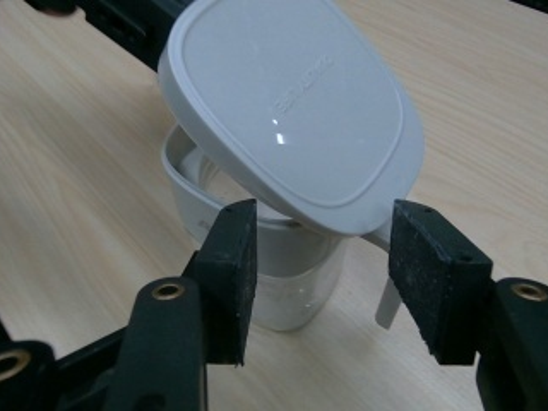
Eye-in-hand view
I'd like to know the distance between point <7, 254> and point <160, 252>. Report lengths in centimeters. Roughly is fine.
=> 9
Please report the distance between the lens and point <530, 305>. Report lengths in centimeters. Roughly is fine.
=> 6
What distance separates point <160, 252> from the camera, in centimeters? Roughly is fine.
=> 24
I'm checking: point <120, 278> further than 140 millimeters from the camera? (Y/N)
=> Y
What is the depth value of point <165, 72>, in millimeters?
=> 114
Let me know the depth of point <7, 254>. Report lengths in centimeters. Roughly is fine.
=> 24
